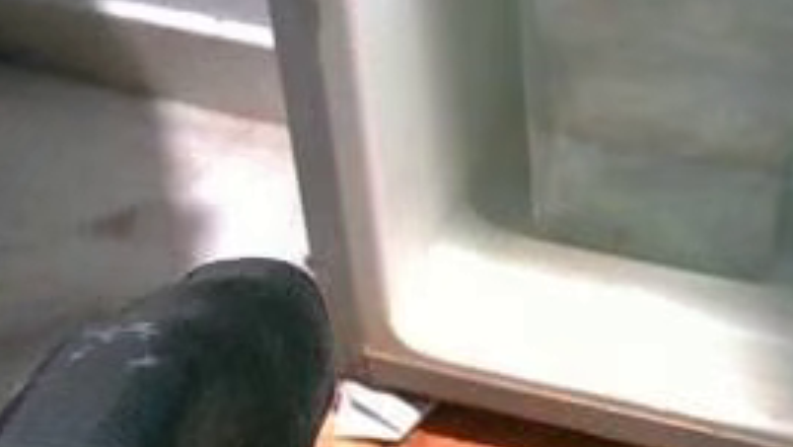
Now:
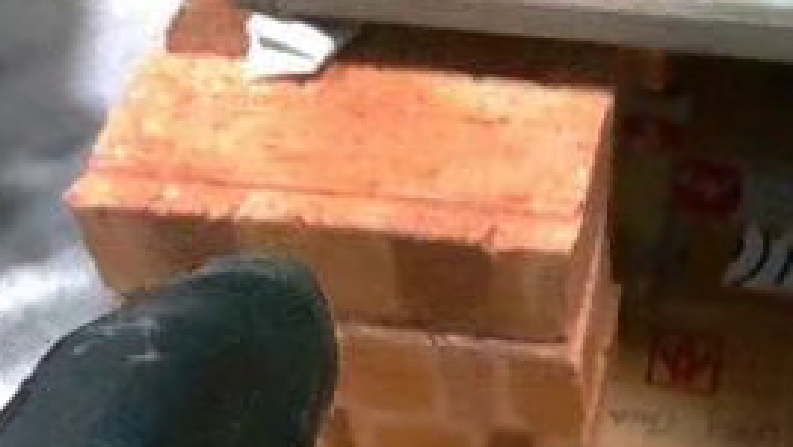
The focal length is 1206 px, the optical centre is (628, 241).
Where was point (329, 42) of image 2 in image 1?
[415, 414]
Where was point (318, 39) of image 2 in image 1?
[405, 411]
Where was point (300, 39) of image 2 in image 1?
[388, 409]
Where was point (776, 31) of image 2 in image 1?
out of view
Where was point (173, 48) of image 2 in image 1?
hidden
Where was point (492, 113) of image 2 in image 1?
out of view
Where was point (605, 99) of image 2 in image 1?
out of view
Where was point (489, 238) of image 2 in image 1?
out of view
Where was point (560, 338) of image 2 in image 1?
out of view
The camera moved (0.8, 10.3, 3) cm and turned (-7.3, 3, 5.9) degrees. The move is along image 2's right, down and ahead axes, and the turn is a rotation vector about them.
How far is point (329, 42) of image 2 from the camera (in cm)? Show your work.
In image 1: (415, 414)
Lens distortion: small
Without the rotation = (415, 414) rotated by (7.3, -3, -5.9) degrees = (363, 285)
Shift in y = 285 - 42 = 243 px
Pixels from centre = 285 - 241 = 44 px
Depth = (focal length * move down - pixels from centre * move ahead) / shift = (1206 * 10.3 - 44 * 3) / 243 = (12421.8 - 132) / 243 = 12289.8 / 243 = 50.6 cm
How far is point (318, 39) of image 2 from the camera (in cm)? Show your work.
In image 1: (405, 411)
Lens distortion: small
Without the rotation = (405, 411) rotated by (7.3, -3, -5.9) degrees = (353, 283)
Shift in y = 283 - 39 = 244 px
Pixels from centre = 283 - 241 = 42 px
Depth = (focal length * move down - pixels from centre * move ahead) / shift = (1206 * 10.3 - 42 * 3) / 244 = (12421.8 - 126) / 244 = 12295.8 / 244 = 50.4 cm
